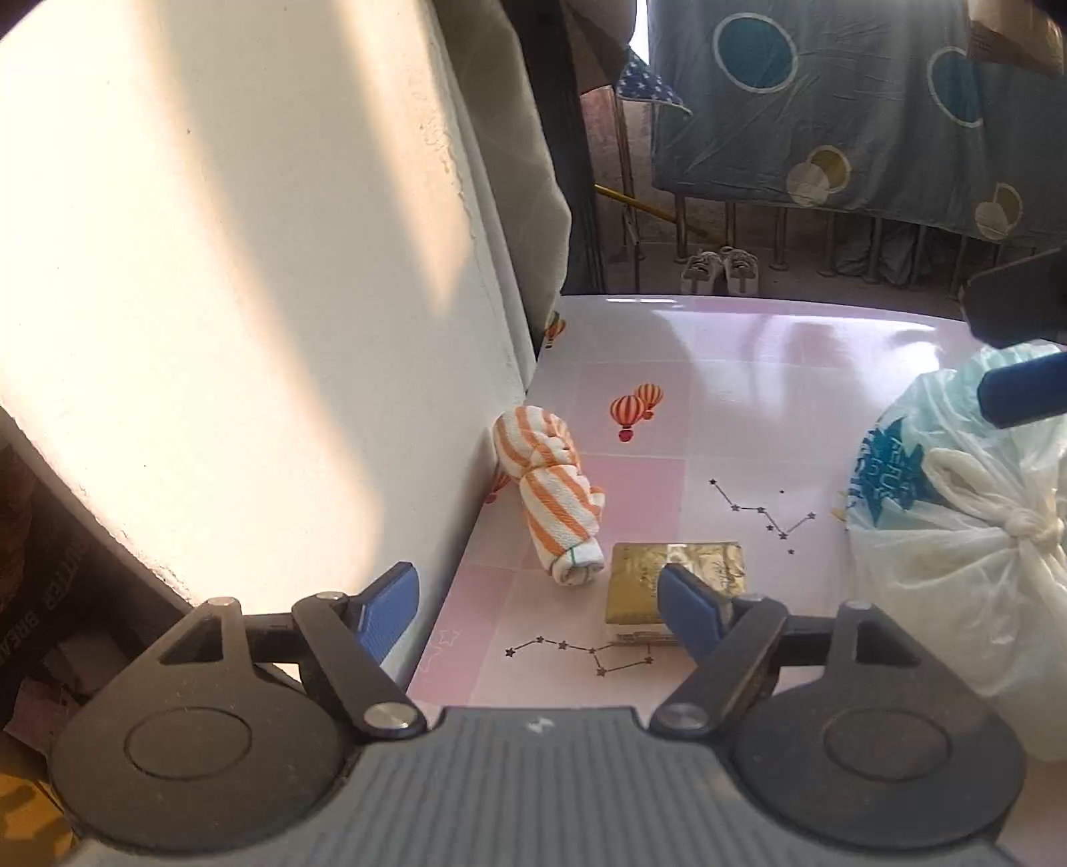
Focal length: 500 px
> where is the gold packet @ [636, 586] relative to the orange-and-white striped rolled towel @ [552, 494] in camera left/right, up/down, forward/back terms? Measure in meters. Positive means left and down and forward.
(-0.043, +0.046, -0.041)
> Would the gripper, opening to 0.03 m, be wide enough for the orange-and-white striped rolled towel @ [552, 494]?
no
